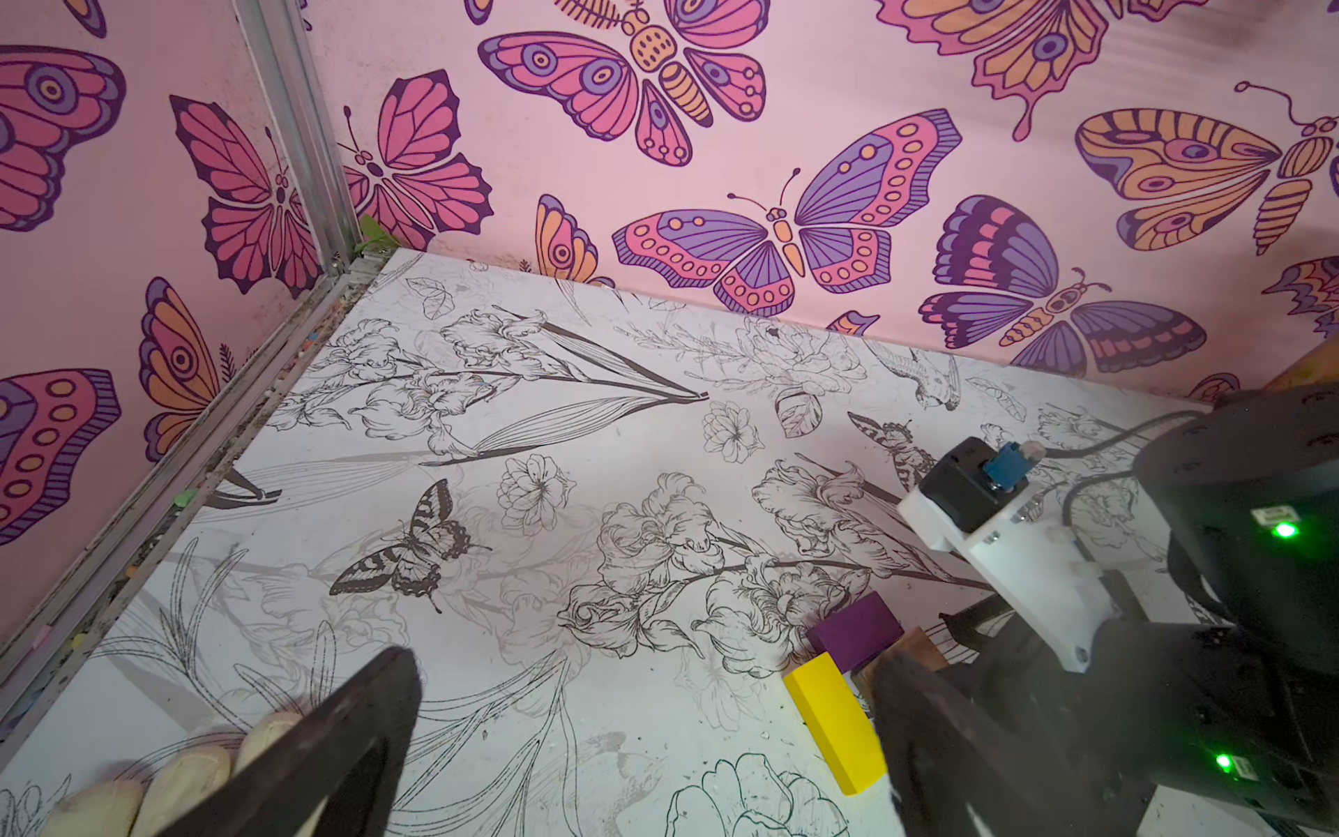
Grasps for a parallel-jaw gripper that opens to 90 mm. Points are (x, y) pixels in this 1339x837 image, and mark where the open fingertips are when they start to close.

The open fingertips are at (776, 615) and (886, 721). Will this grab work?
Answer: No

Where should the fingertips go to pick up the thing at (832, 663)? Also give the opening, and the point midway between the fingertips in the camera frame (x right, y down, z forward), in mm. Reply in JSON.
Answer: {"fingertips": [[776, 608], [893, 674]], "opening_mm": 81, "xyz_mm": [123, 142, 310]}

